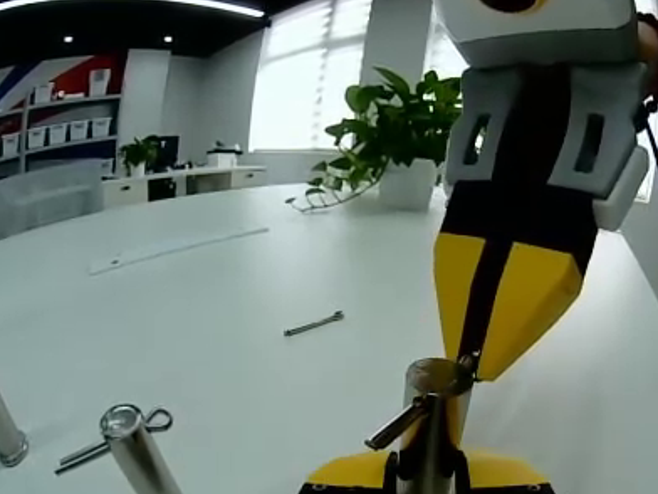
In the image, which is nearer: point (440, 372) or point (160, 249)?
point (440, 372)

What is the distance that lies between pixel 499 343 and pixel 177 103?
19.396 feet

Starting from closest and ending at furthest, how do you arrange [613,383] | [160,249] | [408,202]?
[613,383] < [160,249] < [408,202]

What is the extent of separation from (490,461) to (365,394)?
0.104m

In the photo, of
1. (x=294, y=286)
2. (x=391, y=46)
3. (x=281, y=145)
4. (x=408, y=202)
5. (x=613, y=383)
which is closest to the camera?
(x=613, y=383)

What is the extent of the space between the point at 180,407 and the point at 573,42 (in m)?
0.234

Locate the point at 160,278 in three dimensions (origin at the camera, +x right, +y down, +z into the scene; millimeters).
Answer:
(-185, 27, 354)

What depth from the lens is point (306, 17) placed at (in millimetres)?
3439

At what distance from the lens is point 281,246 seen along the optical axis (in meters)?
0.475

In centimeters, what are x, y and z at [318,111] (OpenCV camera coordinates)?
(-16.5, -135.1, 340.4)

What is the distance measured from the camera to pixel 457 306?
114mm

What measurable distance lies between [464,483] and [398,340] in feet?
0.532

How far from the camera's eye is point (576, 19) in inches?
2.92

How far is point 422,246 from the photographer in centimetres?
49.6

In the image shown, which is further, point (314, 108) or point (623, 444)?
point (314, 108)

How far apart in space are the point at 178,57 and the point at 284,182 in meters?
3.246

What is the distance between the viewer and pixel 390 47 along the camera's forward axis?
2.663m

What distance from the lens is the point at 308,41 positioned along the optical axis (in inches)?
135.35

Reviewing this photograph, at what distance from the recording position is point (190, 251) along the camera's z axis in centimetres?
45.2

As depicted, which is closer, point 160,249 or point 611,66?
point 611,66

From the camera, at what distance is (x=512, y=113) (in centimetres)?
11.5

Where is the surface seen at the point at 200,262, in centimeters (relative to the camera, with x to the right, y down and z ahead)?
(-15.5, 1.5, 40.6)

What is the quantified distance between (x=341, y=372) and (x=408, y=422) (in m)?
0.122
